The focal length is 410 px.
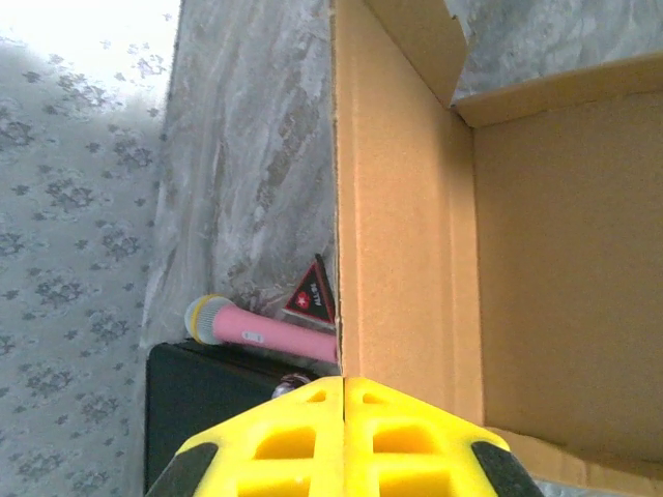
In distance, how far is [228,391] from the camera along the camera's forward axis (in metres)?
0.344

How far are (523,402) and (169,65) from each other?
0.535 meters

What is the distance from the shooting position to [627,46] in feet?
0.777

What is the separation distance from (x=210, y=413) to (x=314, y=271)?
0.509 ft

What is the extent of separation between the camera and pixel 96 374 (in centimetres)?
53.8

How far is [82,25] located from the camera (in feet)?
1.417

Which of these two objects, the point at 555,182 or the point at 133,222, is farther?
the point at 133,222

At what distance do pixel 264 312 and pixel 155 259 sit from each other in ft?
0.690

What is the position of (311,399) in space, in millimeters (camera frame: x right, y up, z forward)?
(-5, -30, 80)

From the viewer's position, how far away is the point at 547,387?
0.819 feet

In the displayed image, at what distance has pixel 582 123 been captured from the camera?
23.5 centimetres

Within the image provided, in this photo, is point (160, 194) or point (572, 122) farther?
point (160, 194)

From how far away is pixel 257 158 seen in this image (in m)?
0.421

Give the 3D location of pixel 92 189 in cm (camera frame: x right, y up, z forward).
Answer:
(-29.0, 7.0, 47.9)

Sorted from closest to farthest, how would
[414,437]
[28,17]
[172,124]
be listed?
[414,437] < [28,17] < [172,124]

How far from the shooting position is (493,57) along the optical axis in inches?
11.08

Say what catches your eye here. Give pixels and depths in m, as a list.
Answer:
- box wall (404, 207): 0.175 m
- microphone (264, 330): 0.371 m

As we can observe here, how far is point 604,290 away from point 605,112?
4.01 inches
